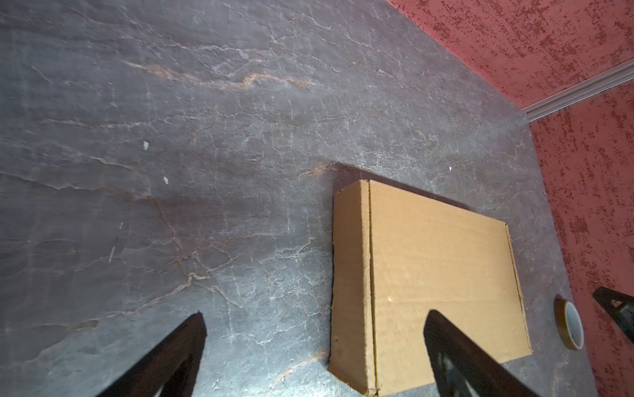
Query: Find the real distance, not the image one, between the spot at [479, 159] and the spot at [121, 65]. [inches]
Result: Approximately 22 in.
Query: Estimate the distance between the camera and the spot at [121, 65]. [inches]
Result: Approximately 7 in.
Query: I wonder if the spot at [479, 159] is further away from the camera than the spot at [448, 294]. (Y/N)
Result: Y.
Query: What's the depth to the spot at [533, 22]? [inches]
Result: Approximately 18 in.
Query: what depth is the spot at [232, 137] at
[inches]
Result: Approximately 8 in.
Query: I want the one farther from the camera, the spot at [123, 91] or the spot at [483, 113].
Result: The spot at [483, 113].
